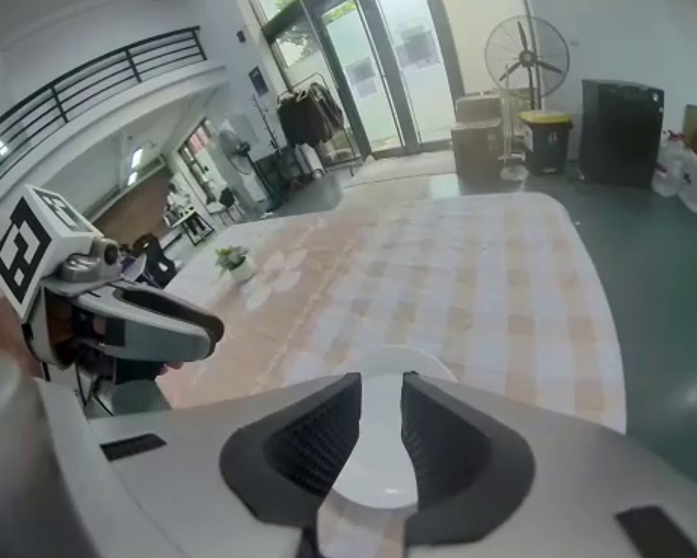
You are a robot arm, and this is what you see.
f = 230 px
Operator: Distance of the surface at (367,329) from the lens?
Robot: 1.0 feet
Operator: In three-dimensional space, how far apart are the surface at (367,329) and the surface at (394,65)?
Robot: 11.0 feet
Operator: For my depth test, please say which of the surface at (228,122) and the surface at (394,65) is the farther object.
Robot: The surface at (228,122)
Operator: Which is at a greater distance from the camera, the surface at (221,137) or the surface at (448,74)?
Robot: The surface at (221,137)
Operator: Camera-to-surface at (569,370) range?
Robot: 0.5 feet
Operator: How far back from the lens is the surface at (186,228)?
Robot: 15.0 feet
